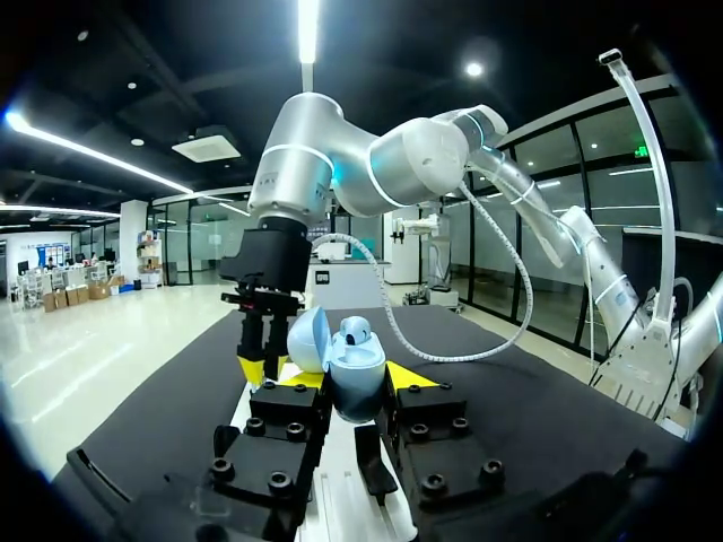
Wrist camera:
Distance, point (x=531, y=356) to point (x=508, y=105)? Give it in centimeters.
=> About 286.9 cm, straight-line.
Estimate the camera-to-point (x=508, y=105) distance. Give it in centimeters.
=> Depth: 181.3 cm.
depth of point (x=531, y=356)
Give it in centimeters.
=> I'd say 34.2 cm.
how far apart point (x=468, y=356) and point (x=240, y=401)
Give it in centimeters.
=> 35.4 cm or so.
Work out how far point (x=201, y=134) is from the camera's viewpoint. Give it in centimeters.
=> Roughly 202.2 cm from the viewpoint.
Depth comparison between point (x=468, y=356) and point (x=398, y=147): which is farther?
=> That's point (x=468, y=356).
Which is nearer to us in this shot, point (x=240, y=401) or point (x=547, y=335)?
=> Point (x=240, y=401), it seems.
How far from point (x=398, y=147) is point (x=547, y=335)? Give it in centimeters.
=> 256.1 cm or so.
